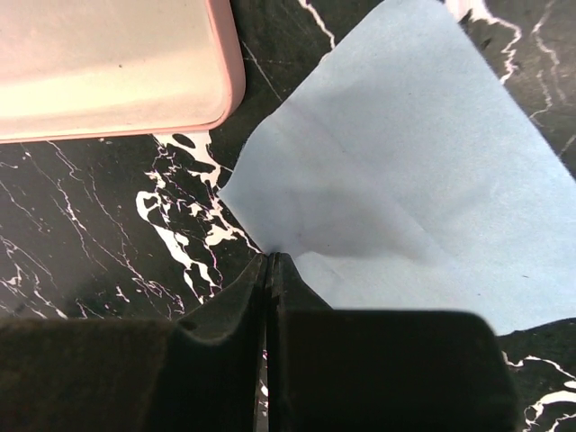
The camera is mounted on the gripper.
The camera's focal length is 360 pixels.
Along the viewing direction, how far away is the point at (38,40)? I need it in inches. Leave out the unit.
5.2

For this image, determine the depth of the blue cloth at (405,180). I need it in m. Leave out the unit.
0.123

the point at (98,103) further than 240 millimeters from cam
no

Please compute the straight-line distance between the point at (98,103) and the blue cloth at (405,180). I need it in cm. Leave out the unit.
12.3

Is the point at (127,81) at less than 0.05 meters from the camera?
no

